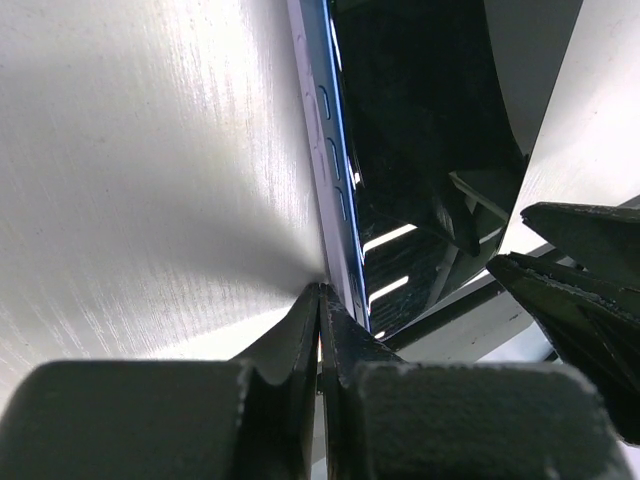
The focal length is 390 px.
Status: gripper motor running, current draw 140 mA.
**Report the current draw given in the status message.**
The current draw is 140 mA.

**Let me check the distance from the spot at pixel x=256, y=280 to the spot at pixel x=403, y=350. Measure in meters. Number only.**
0.153

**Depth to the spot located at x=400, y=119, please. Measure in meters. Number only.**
0.111

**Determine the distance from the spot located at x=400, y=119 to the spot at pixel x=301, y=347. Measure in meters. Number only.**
0.069

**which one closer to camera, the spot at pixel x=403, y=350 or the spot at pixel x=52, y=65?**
spot at pixel x=52, y=65

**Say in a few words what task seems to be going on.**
Gripping a thin blue-edged object

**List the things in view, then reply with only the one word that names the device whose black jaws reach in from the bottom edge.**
Gripper

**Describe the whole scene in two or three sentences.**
A close-up view shows black gripper jaws at the bottom and right of the frame, near a flat object with a blue edge and a dark, glossy face. A pale, finely streaked surface fills the left side. Bright streaks of light show on the dark face.

